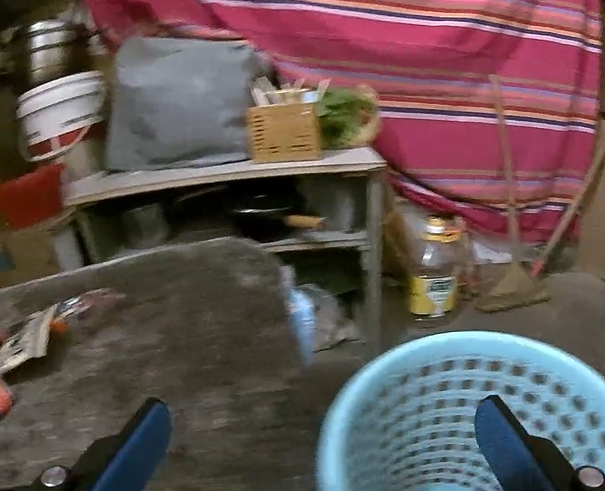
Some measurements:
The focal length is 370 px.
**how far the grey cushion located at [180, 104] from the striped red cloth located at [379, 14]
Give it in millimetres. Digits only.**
664

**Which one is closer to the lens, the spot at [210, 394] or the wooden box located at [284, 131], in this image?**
spot at [210, 394]

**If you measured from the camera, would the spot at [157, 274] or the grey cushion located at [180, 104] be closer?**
spot at [157, 274]

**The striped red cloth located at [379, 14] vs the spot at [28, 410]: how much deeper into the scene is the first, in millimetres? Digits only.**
724

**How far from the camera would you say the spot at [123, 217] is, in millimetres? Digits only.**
936

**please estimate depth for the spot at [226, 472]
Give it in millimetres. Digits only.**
200

